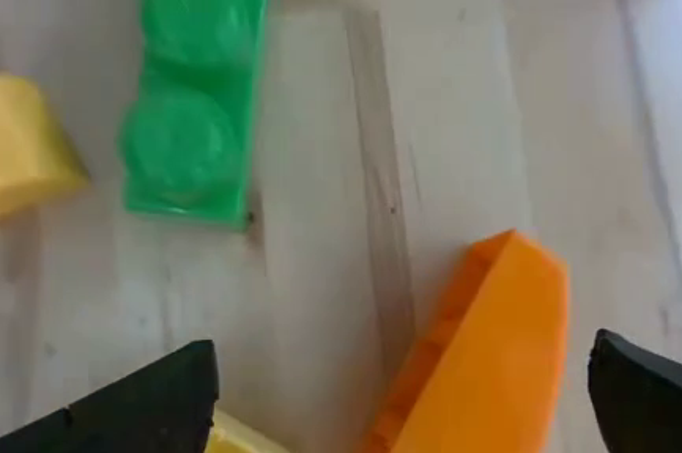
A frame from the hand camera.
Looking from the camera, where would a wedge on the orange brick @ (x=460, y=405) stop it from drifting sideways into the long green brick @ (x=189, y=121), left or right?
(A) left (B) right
(A)
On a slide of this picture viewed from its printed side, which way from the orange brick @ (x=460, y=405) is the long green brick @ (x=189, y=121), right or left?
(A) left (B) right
(A)
